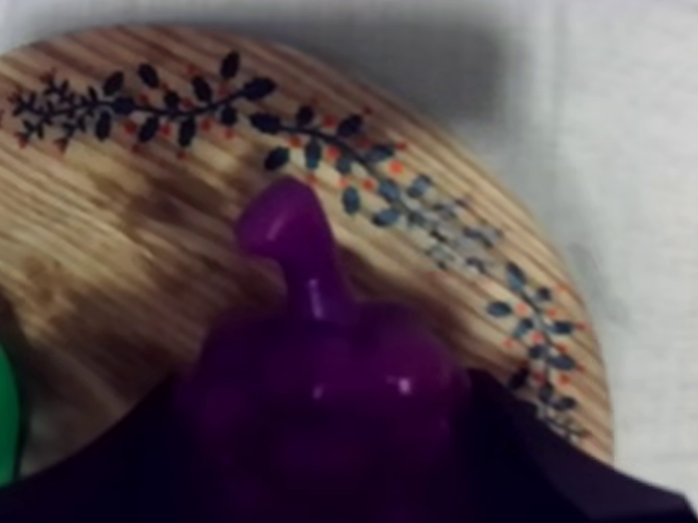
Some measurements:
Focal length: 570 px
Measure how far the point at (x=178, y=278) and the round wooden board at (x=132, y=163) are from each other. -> 3.4 centimetres.
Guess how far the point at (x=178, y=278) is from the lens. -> 15.4 centimetres.
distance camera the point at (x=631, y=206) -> 16.7 centimetres.
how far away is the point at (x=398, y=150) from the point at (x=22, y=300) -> 11.9 centimetres.
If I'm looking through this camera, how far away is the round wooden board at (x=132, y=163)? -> 14.6 centimetres.
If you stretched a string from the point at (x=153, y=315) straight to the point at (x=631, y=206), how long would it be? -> 15.0 centimetres.
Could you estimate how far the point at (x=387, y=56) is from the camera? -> 15.4 centimetres.
